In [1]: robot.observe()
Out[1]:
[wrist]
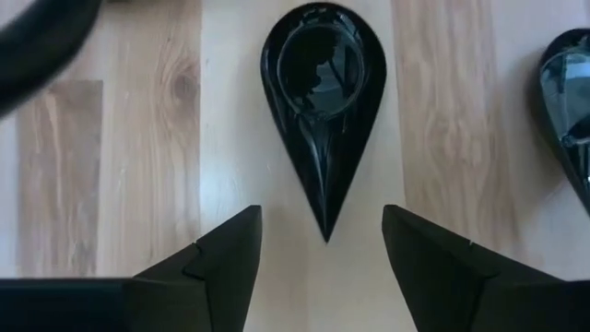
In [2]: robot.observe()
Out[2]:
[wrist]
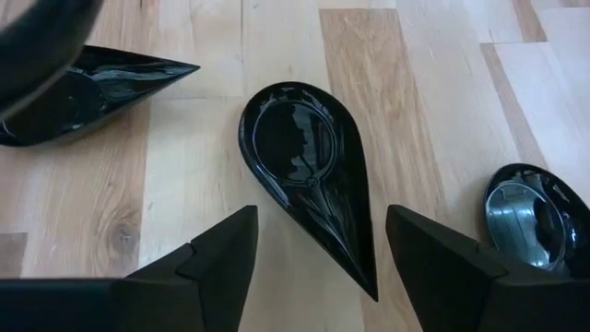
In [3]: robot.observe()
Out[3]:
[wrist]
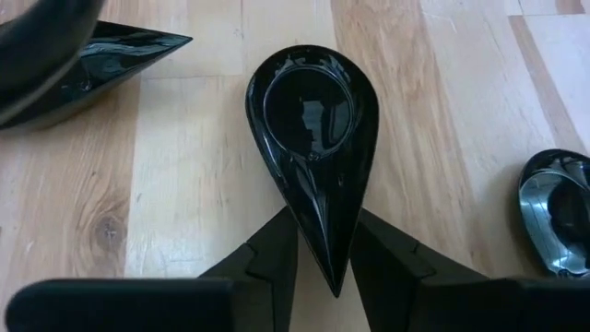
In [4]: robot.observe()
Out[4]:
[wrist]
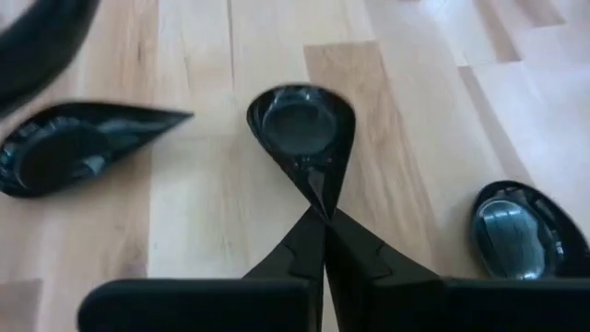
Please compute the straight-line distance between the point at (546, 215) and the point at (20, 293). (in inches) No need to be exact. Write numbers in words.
Nine inches.
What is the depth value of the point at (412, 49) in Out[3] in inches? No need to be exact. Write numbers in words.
Six inches.
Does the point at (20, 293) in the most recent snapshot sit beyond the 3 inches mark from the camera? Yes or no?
Yes.
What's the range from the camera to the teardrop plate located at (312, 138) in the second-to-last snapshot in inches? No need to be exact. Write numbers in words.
Four inches.
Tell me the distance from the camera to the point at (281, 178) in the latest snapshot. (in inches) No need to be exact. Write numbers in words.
Six inches.
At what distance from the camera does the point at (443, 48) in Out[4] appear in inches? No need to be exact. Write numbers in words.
Seven inches.
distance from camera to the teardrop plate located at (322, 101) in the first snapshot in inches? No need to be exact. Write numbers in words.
Five inches.
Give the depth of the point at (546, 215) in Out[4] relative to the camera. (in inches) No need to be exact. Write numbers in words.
Five inches.
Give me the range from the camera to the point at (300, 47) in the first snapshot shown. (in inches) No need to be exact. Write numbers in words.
Five inches.
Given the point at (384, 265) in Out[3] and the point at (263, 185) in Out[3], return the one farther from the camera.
The point at (263, 185) in Out[3].
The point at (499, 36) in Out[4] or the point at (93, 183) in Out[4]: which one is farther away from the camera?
The point at (499, 36) in Out[4].
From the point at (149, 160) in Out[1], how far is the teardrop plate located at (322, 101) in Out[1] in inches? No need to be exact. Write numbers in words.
Three inches.
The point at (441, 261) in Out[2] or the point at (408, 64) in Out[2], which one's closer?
The point at (441, 261) in Out[2].
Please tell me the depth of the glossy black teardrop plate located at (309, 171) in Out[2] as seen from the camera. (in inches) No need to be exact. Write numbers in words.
Five inches.
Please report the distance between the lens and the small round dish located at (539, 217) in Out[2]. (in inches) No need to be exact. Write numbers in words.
Five inches.
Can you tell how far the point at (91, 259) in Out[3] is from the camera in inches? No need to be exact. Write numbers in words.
Four inches.
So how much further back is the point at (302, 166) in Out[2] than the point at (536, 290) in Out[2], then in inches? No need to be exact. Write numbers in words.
Three inches.
